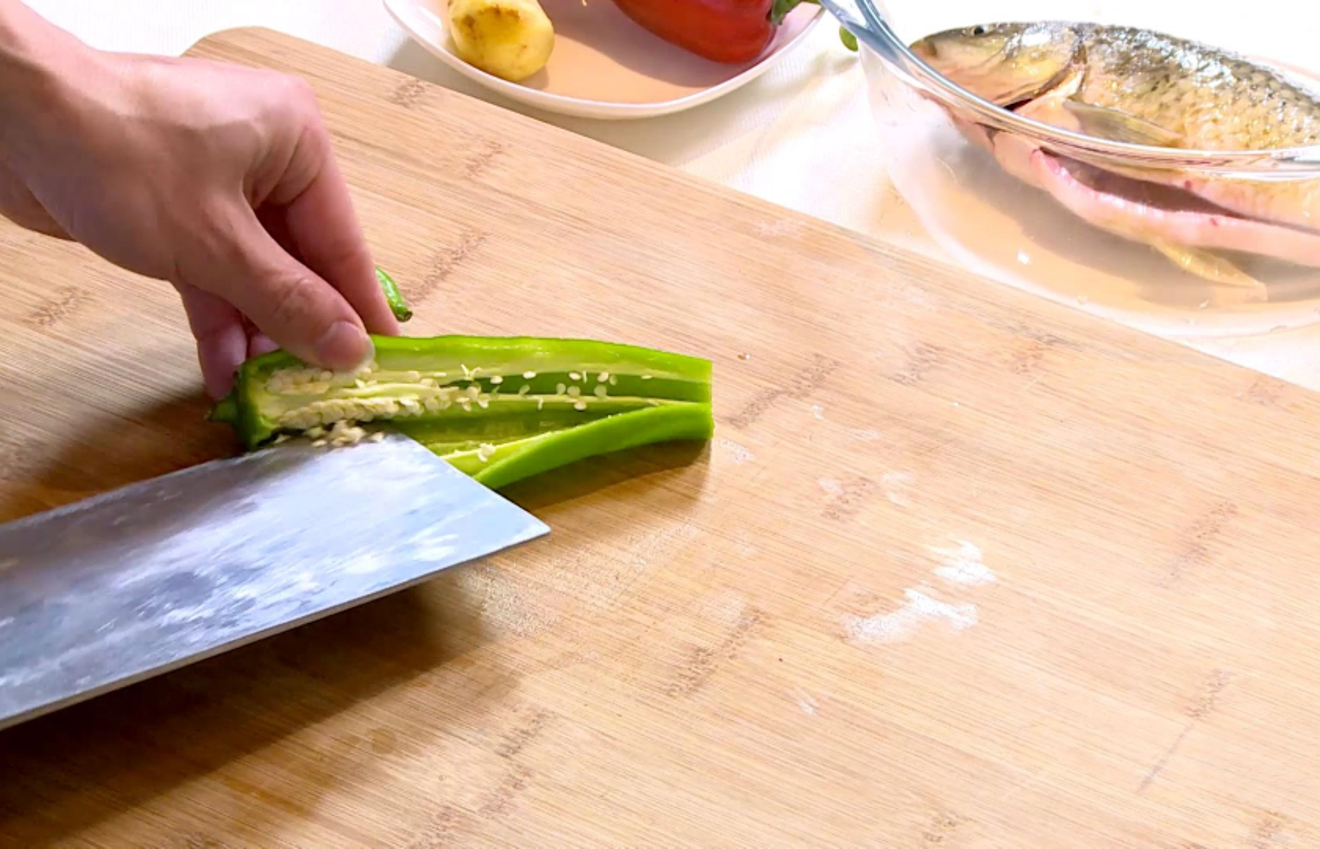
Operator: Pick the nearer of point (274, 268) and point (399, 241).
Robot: point (274, 268)
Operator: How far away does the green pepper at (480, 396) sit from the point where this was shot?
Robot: The camera is 52.7 cm from the green pepper at (480, 396).
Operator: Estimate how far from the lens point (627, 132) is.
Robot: About 67.2 cm from the camera.
